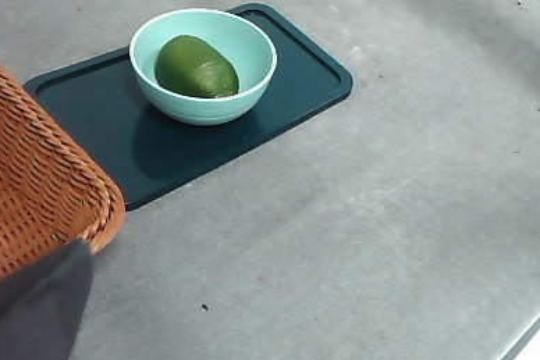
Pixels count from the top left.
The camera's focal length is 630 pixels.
Check whether the avocado sits less than 110 centimeters away from the jaw tips. Answer in JSON. Answer: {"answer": true}
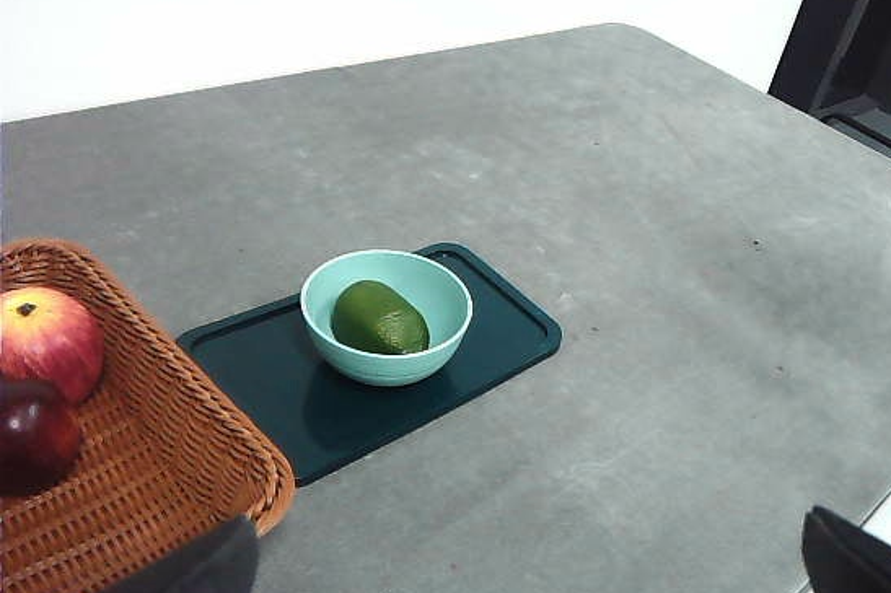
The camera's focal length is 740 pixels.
Check whether the wicker basket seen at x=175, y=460 sits less than 58 centimeters away from the jaw tips. Answer in JSON. Answer: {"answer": true}
